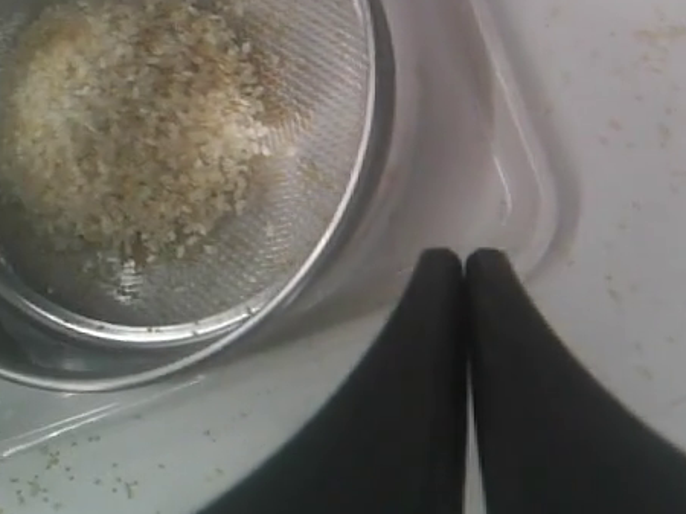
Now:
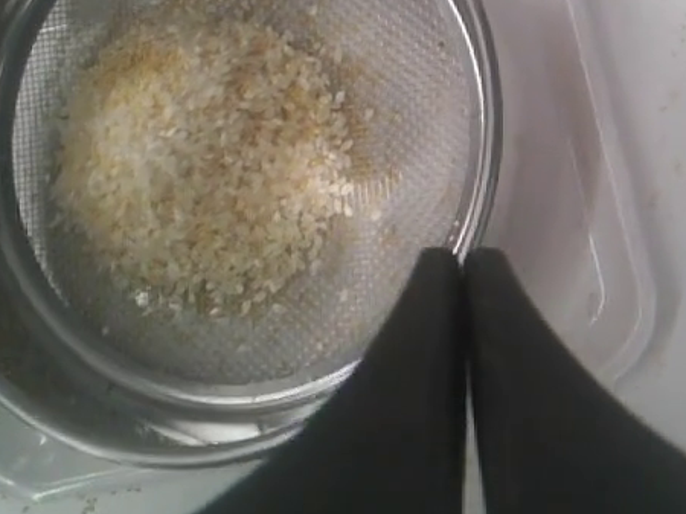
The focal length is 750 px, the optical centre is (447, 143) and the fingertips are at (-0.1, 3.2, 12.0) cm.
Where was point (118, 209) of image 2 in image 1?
[46, 171]
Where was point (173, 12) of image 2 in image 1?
out of view
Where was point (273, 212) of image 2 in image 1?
[194, 159]
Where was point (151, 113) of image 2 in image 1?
[66, 75]
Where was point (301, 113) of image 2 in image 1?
[210, 65]
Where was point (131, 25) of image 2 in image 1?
[47, 6]
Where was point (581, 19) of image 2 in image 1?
out of view
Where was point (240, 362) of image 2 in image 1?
[179, 303]
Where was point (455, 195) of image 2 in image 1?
[363, 125]
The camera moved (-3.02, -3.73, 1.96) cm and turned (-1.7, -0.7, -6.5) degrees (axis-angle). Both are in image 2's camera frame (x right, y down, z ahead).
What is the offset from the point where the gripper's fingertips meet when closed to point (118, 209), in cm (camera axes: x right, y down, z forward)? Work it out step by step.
In image 1: (46, 171)
Lens distortion: small
Corrected for the turn = (46, 171) rotated by (1.7, 0.7, 6.5) degrees = (58, 104)
Parallax in y = 104 − 209 = -105 px
Pixels from centre = 104 − 143 = -39 px
Depth = (focal length × move down − pixels from centre × move ahead) ÷ parallax = (750 × (-3.73) − (-39) × 1.96) ÷ (-105) = (-2797.5 − (-76.44)) ÷ (-105) = -2721.06 ÷ (-105) = 25.9 cm
Right of the camera = (x − centre x) × depth ÷ focal length = (118 − 447) × 25.9 ÷ 750 = -11.4 cm
Down from the camera = (y − centre y) × depth ÷ focal length = (209 − 143) × 25.9 ÷ 750 = 2.3 cm
Offset = (right, down, depth) − fingertips = (-11.4, 2.3, 25.9) − (-0.1, 3.2, 12.0) = (-11.3, -0.9, 13.9) cm
Between the fingers? no
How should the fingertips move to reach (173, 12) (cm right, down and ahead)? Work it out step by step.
In image 1: out of view, so can't triangulate
Estimated depth ≈ 28.0 cm
Right of the camera = (x − centre x) × depth ÷ focal length = (173 − 447) × 28.0 ÷ 750 = -10.2 cm
Down from the camera = (y − centre y) × depth ÷ focal length = (12 − 143) × 28.0 ÷ 750 = -4.9 cm
Offset = (right, down, depth) − fingertips = (-10.2, -4.9, 28.0) − (-0.1, 3.2, 12.0) = (-10.1, -8.1, 16.0) cm
Between the fingers? no
